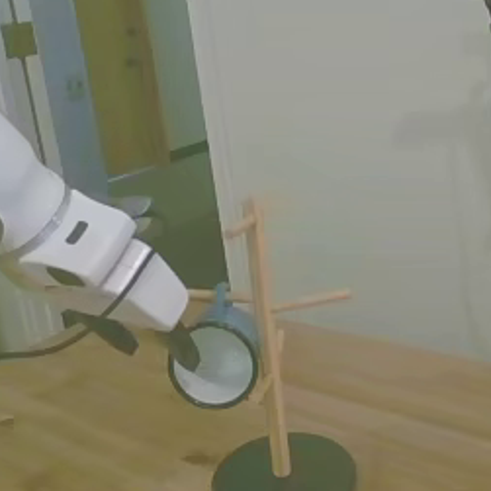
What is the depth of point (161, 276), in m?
0.624
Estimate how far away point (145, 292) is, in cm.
61.3
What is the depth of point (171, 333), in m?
0.694
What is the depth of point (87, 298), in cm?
67.3
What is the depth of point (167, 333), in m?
0.689
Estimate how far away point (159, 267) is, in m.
0.623
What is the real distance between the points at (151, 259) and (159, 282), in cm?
2.0
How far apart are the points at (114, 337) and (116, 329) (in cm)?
0.8
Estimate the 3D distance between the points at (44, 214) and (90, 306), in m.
0.121
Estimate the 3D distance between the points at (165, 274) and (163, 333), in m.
0.081
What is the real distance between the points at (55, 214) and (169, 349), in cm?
17.8
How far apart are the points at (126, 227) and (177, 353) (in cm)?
15.7
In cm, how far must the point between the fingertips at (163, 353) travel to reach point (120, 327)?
5.1
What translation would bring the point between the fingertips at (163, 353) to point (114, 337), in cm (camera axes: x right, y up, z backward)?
-4.9, 1.5, -0.2
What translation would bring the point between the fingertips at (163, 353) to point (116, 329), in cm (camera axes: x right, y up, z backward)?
-4.7, 2.3, -0.3
